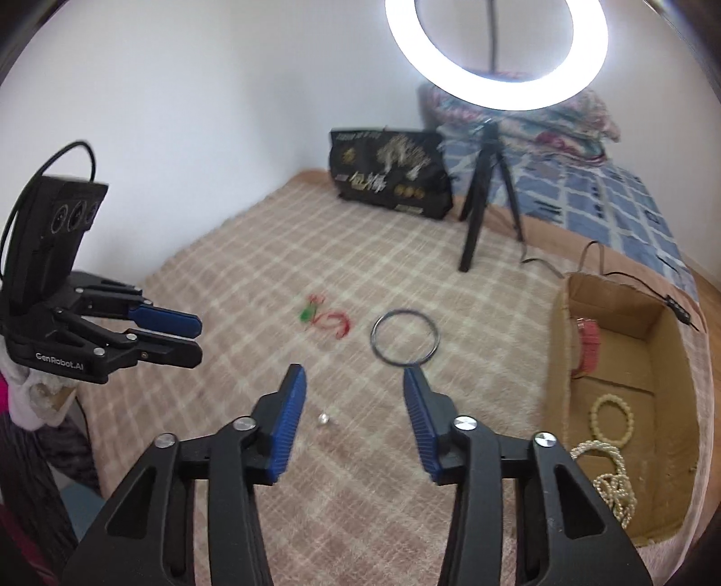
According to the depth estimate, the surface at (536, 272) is 0.32 m from the camera.
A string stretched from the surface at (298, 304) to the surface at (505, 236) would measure 0.33 m.
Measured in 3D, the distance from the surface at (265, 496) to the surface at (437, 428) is 0.19 m.
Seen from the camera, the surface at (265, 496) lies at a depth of 0.18 m.
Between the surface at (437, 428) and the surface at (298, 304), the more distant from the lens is the surface at (298, 304).
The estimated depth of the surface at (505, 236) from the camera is 0.38 m.
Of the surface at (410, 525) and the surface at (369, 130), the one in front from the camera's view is the surface at (410, 525).
